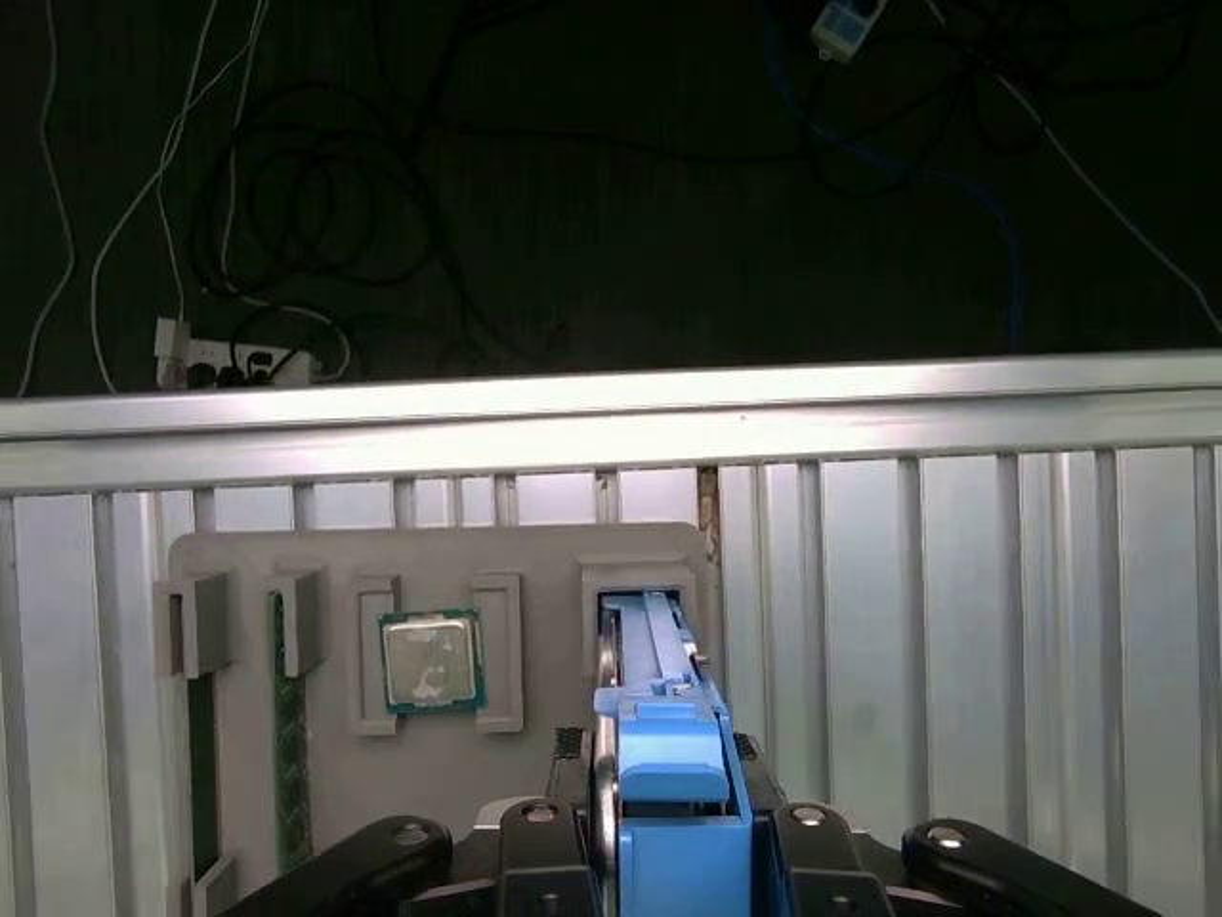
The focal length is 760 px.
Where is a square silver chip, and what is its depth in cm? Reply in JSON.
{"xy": [430, 650], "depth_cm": 27.7}
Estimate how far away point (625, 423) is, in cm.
29.8
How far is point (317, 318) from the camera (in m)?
1.13
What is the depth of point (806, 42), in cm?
112.9
